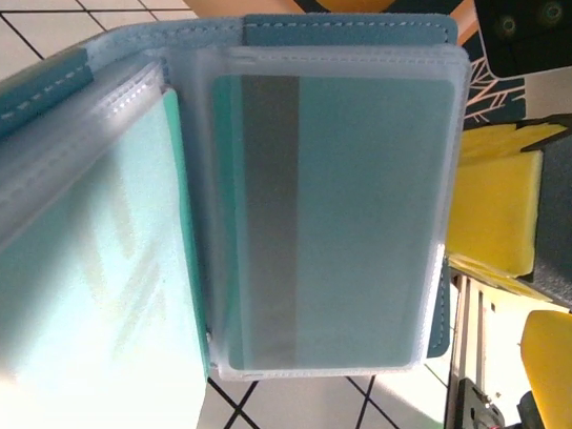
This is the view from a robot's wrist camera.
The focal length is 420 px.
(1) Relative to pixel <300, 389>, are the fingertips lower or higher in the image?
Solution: higher
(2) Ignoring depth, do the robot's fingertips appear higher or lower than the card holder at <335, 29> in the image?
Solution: lower
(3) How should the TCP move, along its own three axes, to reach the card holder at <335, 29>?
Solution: right 0.4 cm, then up 6.0 cm, then forward 3.3 cm
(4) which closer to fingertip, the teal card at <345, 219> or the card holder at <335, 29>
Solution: teal card
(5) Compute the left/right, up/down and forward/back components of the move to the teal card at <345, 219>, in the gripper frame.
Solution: right 0.6 cm, then up 2.5 cm, then forward 0.8 cm
